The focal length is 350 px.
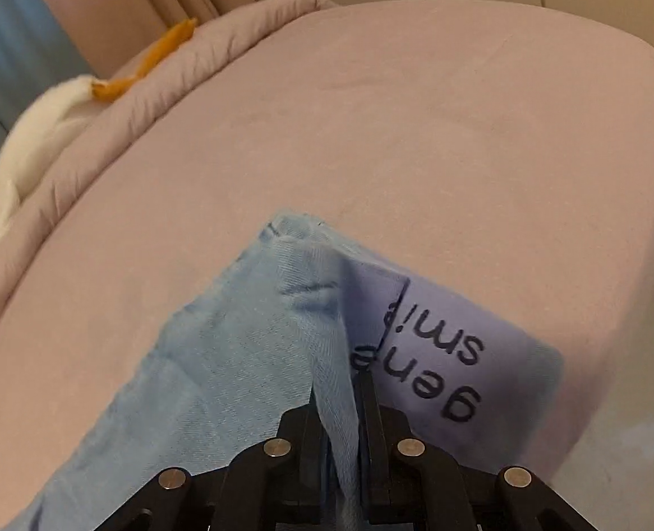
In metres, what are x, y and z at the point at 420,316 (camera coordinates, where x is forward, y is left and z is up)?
(0.118, -0.033, -0.018)

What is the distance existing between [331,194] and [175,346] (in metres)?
0.113

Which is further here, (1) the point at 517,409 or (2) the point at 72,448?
(2) the point at 72,448

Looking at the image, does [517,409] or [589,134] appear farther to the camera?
[589,134]

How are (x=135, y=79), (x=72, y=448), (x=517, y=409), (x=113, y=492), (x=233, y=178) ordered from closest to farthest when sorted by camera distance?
(x=517, y=409), (x=113, y=492), (x=72, y=448), (x=233, y=178), (x=135, y=79)

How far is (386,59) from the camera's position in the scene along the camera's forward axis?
0.900ft

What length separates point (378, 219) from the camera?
159 mm

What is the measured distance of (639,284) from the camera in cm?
9.5

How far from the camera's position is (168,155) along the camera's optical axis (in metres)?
0.357

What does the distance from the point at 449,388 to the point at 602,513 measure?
0.231ft

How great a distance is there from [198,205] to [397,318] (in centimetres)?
18.5

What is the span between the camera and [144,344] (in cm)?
17.9

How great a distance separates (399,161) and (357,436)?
0.143 metres

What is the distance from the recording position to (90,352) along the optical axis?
0.208 meters

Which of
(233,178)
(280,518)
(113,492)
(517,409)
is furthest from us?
(233,178)

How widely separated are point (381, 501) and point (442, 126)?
0.620 ft

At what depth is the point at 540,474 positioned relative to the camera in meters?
0.076

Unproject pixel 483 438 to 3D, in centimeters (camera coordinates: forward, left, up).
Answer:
(8.9, -4.8, -5.3)

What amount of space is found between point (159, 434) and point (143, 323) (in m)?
0.081

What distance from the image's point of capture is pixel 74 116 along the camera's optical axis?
56.1 centimetres

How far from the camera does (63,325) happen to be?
260mm

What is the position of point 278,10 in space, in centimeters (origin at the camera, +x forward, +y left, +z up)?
(54.5, 10.2, 50.6)

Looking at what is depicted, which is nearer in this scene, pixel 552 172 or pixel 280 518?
pixel 280 518
